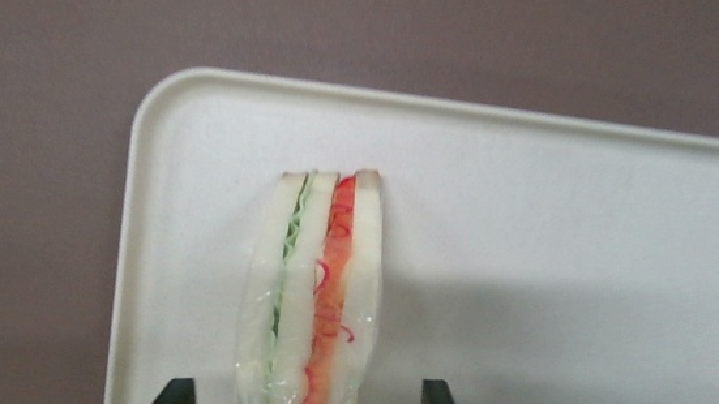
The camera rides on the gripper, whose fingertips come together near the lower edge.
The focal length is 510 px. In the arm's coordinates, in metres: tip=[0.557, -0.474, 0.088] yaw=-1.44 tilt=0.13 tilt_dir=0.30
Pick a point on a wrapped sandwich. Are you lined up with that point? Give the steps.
Wrapped sandwich: at (312, 334)
Spot straight below the gripper: (311, 396)
Gap right in the picture ≈ 0.001 m
Gap up in the picture ≈ 0.020 m
Picture right, in the arm's axes = (cos(yaw), sin(yaw)) = (cos(-1.44), sin(-1.44)) = (0.130, -0.991)
Picture up, in the arm's axes = (-sin(yaw), cos(yaw)) = (0.991, 0.130)
Move = gap right × picture right + gap up × picture up = 0.001 × (0.130, -0.991) + 0.020 × (0.991, 0.130) = (0.020, 0.002) m
New position = tip + move = (0.557, -0.474) + (0.020, 0.002) = (0.577, -0.472) m
Length of the move = √(0.020² + 0.002²) = 0.02010 m
Lined up (within 0.02 m)? 0.02010 ≥ 0.02, so no
